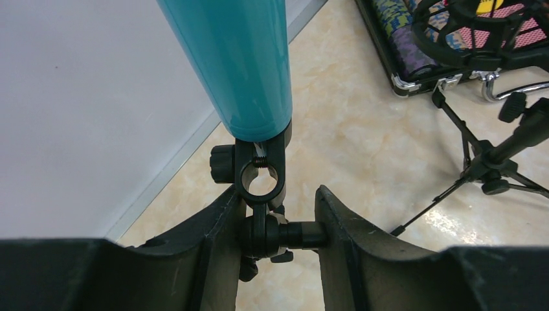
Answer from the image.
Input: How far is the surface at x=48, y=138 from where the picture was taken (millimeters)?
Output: 276 mm
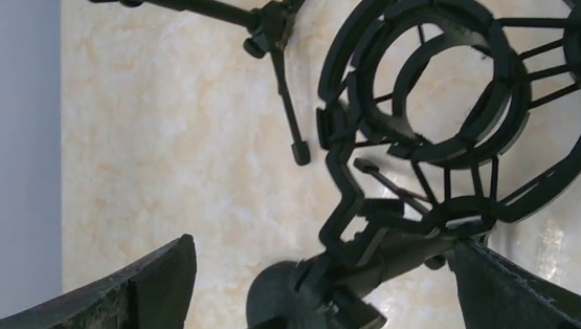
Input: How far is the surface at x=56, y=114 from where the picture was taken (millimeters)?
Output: 811 mm
